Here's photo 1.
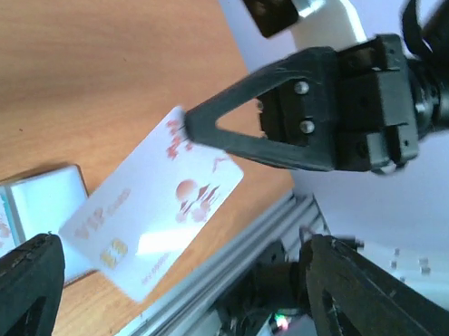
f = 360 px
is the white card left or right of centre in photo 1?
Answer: left
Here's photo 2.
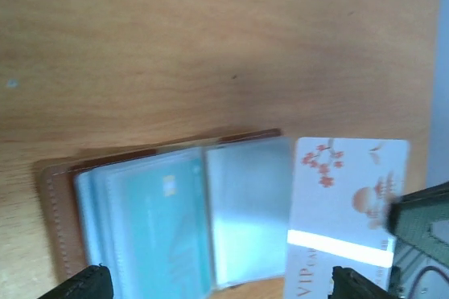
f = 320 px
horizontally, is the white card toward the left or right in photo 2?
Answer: right
